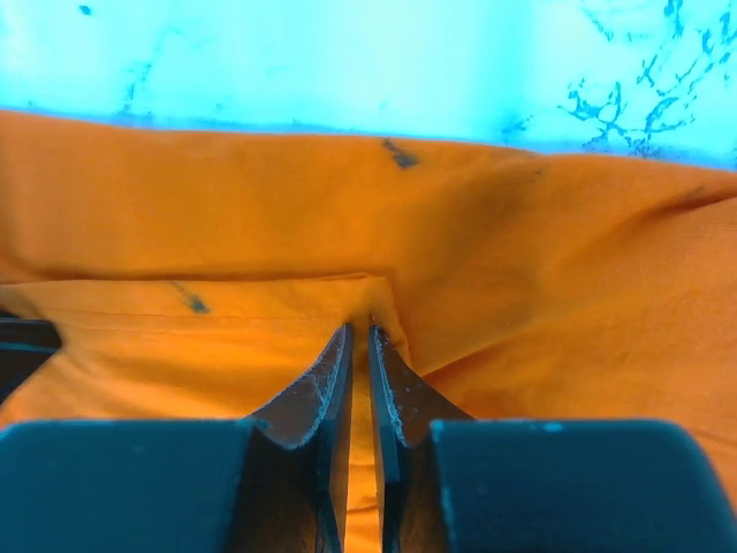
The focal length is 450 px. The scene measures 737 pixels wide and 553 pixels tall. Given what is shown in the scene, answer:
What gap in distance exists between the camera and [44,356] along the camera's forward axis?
0.558 ft

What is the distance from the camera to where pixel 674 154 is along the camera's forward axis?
0.385ft

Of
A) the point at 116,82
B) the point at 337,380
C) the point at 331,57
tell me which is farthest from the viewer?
the point at 116,82

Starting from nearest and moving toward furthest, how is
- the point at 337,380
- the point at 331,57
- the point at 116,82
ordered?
the point at 337,380 < the point at 331,57 < the point at 116,82

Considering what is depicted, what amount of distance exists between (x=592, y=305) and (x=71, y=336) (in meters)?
0.185

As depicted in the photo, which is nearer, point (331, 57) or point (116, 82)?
point (331, 57)

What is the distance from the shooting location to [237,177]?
144mm

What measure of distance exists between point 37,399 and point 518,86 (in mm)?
223

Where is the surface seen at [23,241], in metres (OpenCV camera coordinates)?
(-0.130, -0.014, 0.169)

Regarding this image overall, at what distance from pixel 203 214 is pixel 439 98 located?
0.084 metres

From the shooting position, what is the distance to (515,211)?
125 mm

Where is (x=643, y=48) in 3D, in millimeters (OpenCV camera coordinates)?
(70, -58, 112)

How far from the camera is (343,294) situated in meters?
0.143

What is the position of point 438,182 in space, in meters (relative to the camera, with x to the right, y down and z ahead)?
(0.021, -0.027, 0.129)

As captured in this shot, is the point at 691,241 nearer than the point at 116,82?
Yes

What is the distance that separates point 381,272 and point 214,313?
6.1cm

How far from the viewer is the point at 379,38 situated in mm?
128

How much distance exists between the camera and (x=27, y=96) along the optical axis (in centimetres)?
16.4

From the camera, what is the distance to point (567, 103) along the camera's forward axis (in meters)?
0.120

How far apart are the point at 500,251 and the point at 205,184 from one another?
0.096 meters

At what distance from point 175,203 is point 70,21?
0.234 feet

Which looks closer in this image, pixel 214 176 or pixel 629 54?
pixel 629 54

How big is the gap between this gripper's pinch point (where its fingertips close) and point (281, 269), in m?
0.035

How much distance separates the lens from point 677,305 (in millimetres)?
124

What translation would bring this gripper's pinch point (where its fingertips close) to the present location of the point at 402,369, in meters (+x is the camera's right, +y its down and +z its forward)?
(0.011, 0.002, -0.039)

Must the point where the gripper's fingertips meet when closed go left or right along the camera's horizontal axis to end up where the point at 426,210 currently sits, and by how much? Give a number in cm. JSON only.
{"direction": "right", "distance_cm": 1.9}

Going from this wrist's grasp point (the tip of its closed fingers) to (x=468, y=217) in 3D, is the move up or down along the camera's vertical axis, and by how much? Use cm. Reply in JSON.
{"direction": "up", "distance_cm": 3.8}
